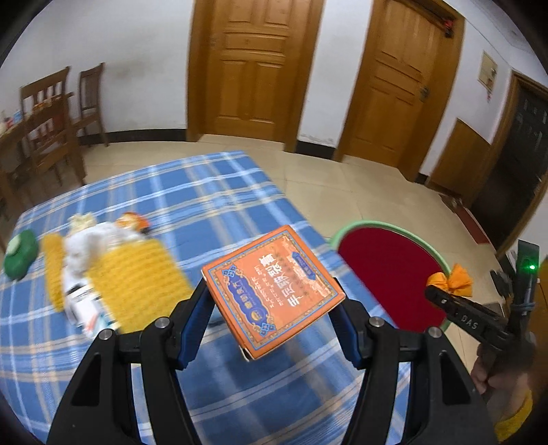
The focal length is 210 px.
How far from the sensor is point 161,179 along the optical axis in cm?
32.9

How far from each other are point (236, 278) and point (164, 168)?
35.3 centimetres

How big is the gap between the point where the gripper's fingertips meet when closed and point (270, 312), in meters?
0.05

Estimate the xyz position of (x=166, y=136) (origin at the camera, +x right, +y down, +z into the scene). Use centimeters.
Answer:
(-98.5, -84.8, 167.5)

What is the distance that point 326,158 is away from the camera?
5.910ft

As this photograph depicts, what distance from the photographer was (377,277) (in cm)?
43.1

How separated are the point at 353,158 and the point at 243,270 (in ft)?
7.13

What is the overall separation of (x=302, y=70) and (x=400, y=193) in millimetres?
1349

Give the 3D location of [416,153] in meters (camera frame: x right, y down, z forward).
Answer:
(1.507, -0.769, 1.718)

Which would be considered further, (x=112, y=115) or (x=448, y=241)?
(x=112, y=115)

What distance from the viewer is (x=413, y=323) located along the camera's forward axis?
0.33 metres

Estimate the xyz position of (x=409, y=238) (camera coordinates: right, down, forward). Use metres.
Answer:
(0.268, 0.022, 0.348)

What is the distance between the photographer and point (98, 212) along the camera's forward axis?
0.25 metres

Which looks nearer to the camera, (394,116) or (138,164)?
(138,164)

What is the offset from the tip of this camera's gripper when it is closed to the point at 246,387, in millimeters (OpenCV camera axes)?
(-21, 100, 7)

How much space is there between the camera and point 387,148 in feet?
6.17

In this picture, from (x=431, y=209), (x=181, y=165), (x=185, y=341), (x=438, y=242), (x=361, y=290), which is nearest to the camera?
(x=185, y=341)

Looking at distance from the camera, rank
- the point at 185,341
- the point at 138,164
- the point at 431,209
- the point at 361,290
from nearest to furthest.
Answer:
the point at 185,341 < the point at 361,290 < the point at 138,164 < the point at 431,209

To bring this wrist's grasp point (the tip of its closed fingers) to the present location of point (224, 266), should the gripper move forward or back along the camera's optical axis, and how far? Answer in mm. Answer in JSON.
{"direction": "back", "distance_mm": 44}

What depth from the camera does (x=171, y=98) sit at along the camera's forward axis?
1420mm

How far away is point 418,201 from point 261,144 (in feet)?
5.12

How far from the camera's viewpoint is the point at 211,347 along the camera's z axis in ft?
0.52

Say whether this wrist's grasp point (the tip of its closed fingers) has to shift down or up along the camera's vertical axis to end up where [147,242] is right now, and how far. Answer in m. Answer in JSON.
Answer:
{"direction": "up", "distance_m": 0.021}

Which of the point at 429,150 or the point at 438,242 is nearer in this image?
the point at 438,242

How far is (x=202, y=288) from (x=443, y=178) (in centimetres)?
264.5

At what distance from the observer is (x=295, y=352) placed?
166 mm

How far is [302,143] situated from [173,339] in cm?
183.9
